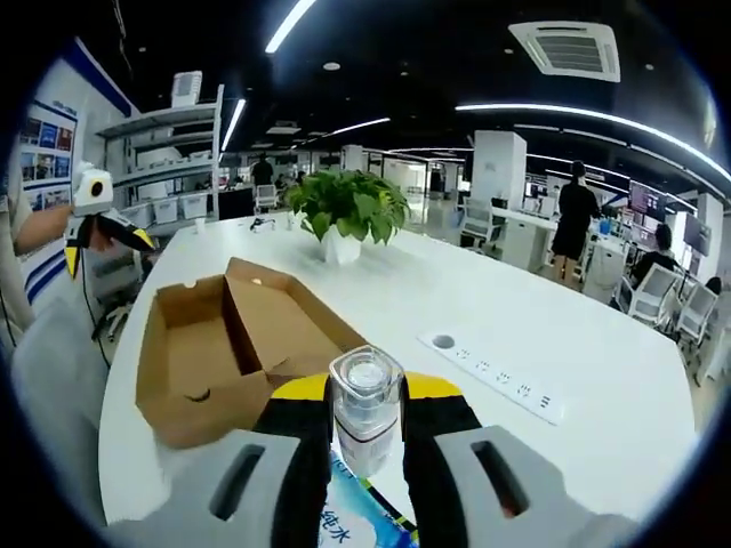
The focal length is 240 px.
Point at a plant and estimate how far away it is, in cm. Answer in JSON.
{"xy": [359, 202], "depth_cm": 59.2}
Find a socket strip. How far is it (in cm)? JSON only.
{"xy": [519, 388], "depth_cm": 27.7}
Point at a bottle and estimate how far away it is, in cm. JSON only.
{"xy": [367, 377], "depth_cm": 9.8}
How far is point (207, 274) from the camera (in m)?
0.618
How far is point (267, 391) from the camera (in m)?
0.211
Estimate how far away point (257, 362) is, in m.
0.228
